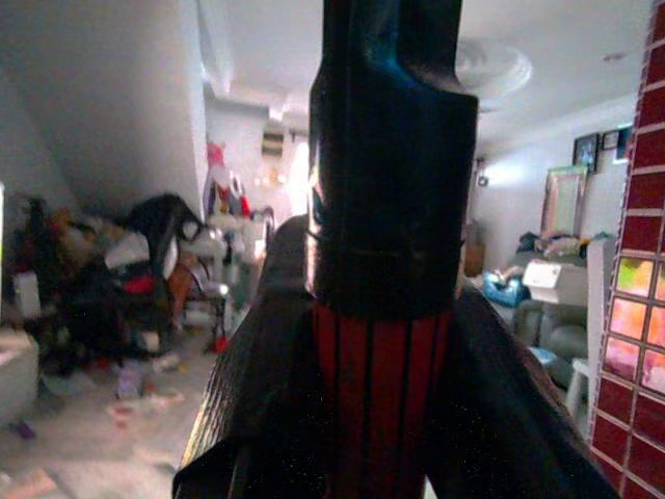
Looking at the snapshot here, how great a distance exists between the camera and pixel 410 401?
6.1cm

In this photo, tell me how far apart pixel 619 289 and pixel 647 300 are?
38 millimetres

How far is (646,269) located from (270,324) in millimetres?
555

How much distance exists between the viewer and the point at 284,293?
70 millimetres

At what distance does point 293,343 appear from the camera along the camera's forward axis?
61mm

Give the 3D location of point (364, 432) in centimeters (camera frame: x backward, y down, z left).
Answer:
(-6.3, 2.8, -0.4)

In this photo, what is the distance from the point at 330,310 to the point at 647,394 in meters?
0.552

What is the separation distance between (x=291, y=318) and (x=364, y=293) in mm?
13

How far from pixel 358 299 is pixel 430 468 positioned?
1.18 inches

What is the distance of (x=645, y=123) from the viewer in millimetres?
497

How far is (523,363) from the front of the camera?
62 millimetres

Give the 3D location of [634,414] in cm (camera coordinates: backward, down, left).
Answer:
(-47.8, 18.9, -33.5)

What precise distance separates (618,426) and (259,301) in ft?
1.915

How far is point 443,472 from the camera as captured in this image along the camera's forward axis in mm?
62

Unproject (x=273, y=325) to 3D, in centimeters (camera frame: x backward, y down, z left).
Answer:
(-6.4, 1.2, 0.9)

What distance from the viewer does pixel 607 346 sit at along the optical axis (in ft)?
1.716

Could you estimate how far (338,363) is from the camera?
61 millimetres

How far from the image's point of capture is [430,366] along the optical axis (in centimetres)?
6.1
